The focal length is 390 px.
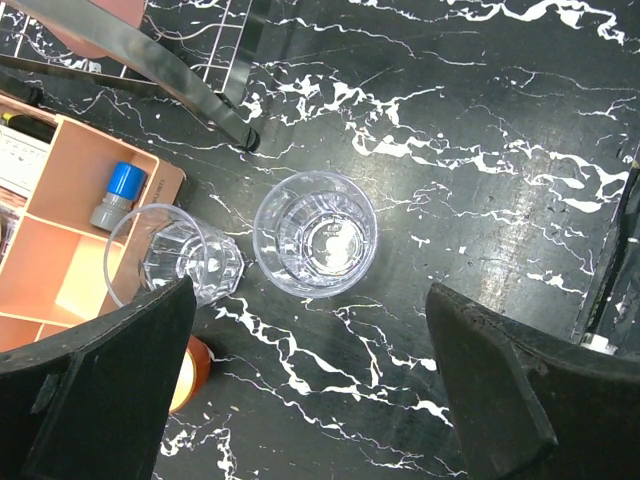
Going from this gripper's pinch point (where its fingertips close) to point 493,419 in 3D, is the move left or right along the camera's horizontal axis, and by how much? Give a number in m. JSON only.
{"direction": "right", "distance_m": 0.045}

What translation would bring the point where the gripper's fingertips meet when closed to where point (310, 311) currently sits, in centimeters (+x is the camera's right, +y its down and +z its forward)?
(0.0, 4.1, 19.2)

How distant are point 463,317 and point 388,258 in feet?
0.726

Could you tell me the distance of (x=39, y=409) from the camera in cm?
6.7

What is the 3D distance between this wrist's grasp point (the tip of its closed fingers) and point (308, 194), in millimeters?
156

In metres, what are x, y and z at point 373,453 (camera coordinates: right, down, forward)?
(0.050, 0.173, 0.319)

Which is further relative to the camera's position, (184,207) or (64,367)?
(184,207)

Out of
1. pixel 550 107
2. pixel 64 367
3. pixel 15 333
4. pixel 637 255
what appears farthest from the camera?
pixel 15 333

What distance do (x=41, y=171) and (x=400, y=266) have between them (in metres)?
0.299

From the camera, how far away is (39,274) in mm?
338

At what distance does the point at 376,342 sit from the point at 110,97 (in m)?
0.363

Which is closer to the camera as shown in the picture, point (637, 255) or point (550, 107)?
point (637, 255)

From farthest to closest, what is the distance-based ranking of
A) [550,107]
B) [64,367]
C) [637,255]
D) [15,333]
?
[15,333]
[550,107]
[637,255]
[64,367]

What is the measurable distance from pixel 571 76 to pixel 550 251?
14.4cm

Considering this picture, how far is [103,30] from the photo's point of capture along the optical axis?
0.206 metres

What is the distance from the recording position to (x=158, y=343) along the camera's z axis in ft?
0.383

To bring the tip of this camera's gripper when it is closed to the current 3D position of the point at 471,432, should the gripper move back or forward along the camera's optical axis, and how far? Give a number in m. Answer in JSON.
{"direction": "back", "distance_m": 0.044}

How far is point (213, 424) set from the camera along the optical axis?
34.9 centimetres

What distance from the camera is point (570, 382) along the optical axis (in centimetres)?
6.5

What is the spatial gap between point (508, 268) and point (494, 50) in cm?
18.5

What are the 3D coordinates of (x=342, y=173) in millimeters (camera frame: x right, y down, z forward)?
(26, -61, 347)

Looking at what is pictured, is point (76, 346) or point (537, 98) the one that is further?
point (537, 98)

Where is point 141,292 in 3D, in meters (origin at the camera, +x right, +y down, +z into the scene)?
(-0.139, 0.041, 0.318)

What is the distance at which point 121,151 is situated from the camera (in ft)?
1.187

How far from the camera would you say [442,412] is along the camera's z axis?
0.311 m

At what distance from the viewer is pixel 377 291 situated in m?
0.331

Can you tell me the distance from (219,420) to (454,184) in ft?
0.951
